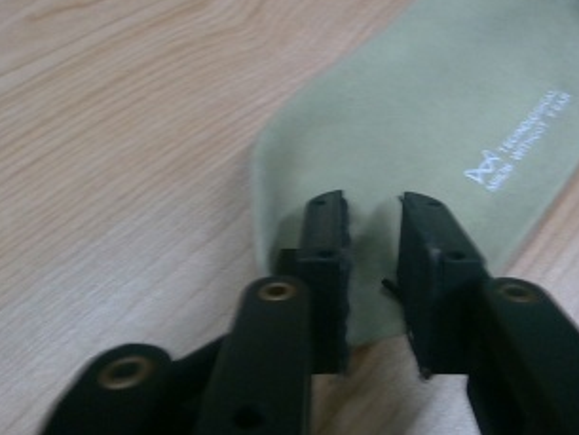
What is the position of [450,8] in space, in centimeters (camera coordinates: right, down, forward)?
(5.4, -7.0, 13.1)

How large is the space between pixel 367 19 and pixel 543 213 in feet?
0.286

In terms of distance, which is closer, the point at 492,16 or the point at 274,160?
the point at 274,160

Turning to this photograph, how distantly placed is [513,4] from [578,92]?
39mm

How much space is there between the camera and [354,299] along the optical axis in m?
0.092

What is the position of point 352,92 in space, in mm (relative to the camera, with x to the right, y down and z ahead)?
(18, -36, 117)

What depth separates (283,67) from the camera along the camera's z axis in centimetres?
13.5

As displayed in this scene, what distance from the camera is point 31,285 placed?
0.113 metres

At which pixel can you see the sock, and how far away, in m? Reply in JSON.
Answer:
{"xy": [464, 111], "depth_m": 0.112}

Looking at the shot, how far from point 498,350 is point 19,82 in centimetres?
15.1

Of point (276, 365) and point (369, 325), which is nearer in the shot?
point (276, 365)

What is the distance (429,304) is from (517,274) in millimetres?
43

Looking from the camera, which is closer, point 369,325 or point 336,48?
point 369,325

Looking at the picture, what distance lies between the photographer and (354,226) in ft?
0.323

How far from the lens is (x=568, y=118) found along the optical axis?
11.1 centimetres

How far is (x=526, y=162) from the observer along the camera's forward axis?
0.343 feet

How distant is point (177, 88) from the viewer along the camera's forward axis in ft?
0.437

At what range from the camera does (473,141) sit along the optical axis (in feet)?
0.352
